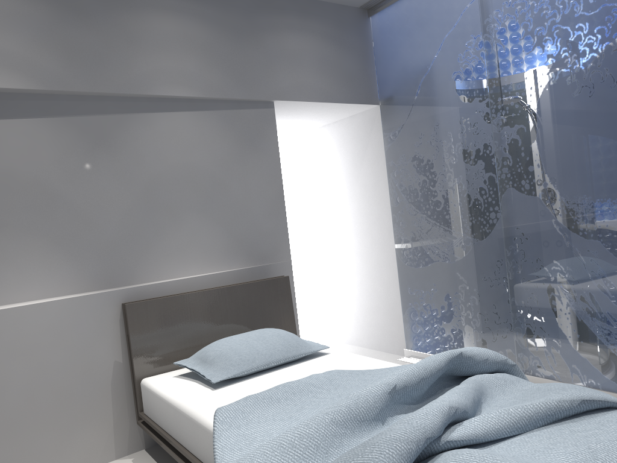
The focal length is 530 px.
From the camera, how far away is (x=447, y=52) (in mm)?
3556

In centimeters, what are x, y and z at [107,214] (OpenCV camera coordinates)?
(-114, -9, 304)

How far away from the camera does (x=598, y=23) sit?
271 cm

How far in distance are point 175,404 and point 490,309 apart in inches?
83.2

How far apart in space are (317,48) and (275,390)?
2.64 metres

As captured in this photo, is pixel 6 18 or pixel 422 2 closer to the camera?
pixel 6 18

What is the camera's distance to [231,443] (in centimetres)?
178

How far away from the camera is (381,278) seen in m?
4.39

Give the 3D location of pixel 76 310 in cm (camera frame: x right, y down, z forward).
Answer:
(-121, 41, 278)

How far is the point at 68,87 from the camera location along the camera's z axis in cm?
289

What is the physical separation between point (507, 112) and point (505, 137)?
149mm

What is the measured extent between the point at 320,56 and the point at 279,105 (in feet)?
1.56

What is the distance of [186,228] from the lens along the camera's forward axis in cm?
329

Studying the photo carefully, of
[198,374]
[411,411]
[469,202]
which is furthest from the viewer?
[469,202]

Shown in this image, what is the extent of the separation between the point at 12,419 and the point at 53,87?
1.70 metres

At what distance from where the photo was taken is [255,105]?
3595 mm

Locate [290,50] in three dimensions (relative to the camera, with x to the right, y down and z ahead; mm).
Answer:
(-124, -1262, 3736)

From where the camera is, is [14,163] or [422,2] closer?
[14,163]

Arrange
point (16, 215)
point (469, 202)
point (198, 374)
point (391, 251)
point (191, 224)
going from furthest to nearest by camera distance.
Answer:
point (391, 251), point (469, 202), point (191, 224), point (16, 215), point (198, 374)

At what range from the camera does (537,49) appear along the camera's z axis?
3002 millimetres

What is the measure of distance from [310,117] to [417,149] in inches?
39.3

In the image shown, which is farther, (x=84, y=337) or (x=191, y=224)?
(x=191, y=224)

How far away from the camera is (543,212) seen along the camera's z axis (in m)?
3.07
